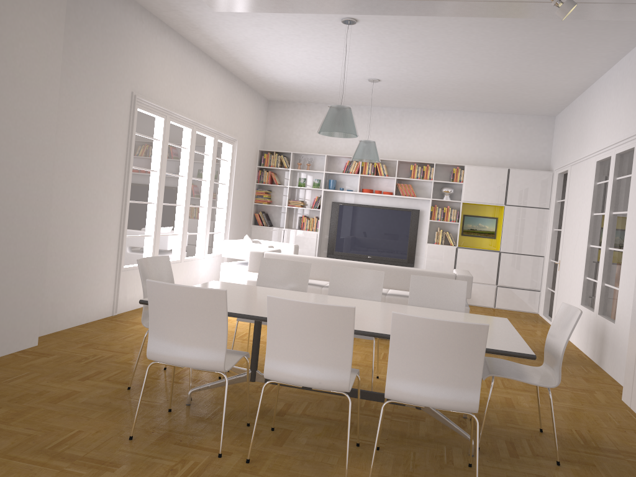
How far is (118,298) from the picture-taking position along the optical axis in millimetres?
6234

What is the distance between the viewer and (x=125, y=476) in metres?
2.72

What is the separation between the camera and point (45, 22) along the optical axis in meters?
4.50

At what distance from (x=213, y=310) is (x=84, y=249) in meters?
3.17

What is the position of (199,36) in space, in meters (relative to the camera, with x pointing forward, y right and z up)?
(7.14, -1.54, 2.46)

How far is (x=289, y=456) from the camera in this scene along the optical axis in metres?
3.11

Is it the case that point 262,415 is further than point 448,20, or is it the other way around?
point 448,20

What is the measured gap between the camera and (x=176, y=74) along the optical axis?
712cm

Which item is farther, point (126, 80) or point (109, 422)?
point (126, 80)

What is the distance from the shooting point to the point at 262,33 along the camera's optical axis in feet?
22.2

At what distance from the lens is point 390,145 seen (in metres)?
10.5

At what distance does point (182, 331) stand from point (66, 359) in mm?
1981

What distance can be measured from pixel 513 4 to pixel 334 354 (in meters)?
3.53

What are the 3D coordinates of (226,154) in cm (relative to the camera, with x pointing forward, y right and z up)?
(917, -153, 121)

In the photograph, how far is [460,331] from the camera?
2691mm

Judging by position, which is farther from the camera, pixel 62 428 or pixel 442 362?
pixel 62 428

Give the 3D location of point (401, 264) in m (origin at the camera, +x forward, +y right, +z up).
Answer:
(10.27, 1.56, -0.70)

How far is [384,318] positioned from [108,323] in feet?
11.2

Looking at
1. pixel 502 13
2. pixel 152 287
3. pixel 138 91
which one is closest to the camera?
pixel 152 287

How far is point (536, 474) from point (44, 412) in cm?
297

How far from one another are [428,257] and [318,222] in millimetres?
2135

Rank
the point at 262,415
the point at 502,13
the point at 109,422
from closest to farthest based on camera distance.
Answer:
the point at 109,422, the point at 262,415, the point at 502,13

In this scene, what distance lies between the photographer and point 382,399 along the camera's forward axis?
3.79 metres
